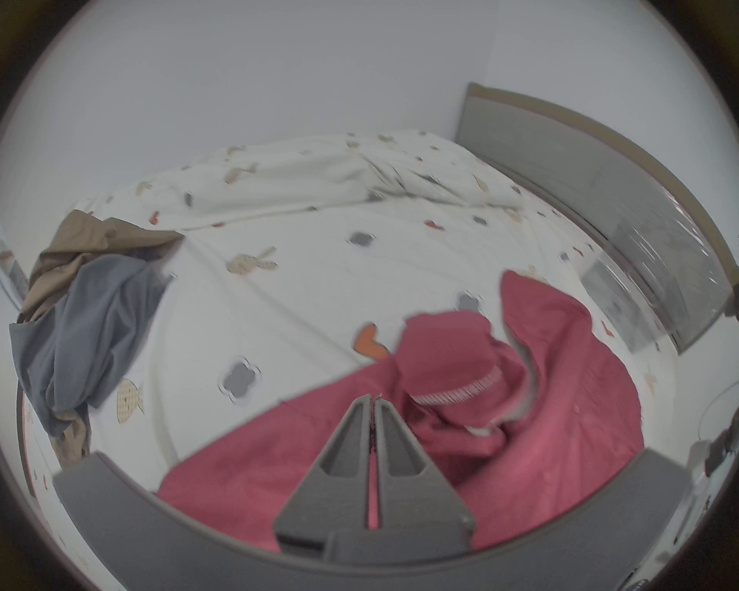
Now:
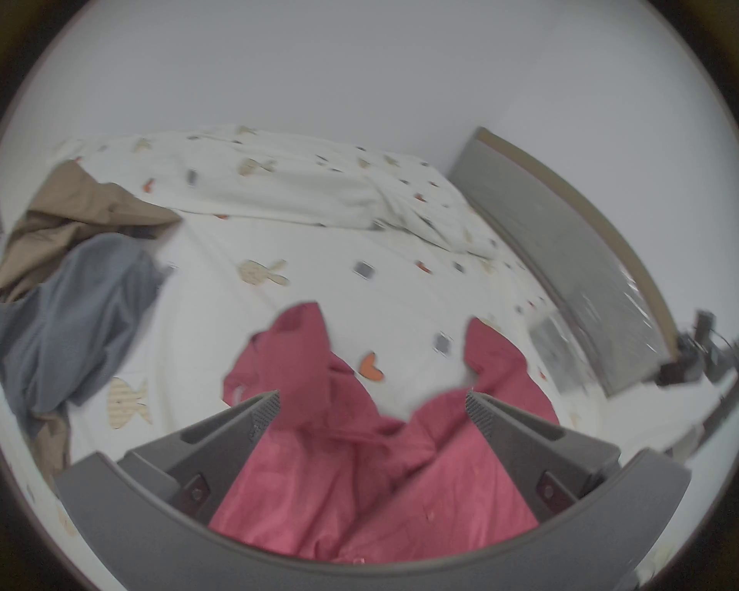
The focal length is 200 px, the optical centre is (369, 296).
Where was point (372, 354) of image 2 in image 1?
[371, 327]
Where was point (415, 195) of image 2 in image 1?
[412, 158]
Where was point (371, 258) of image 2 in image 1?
[369, 226]
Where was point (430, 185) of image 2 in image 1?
[432, 150]
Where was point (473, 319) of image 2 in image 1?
[508, 272]
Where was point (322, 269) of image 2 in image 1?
[313, 247]
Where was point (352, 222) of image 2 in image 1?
[346, 198]
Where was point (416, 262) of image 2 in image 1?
[424, 222]
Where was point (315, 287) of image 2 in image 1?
[306, 266]
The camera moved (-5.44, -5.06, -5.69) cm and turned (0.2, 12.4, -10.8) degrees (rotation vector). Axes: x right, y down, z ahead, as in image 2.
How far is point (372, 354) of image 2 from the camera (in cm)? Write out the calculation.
Match in image 1: (371, 327)
Lens distortion: small
Without the rotation = (371, 327) rotated by (-0.2, -12.4, 10.8) degrees = (321, 324)
Parallax in x = 321 - 372 = -51 px
Pixels from centre = 321 - 369 = -48 px
Depth = (focal length * move right - pixels from centre * move ahead) / parallax = (200 * (-5.44) - (-48) * (-5.69)) / (-51) = (-1088 - 273.12) / (-51) = -1361.12 / (-51) = 26.7 cm
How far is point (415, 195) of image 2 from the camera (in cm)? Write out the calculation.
Match in image 1: (412, 158)
Lens distortion: too large to triangulate
Estimated depth ~ 58.7 cm
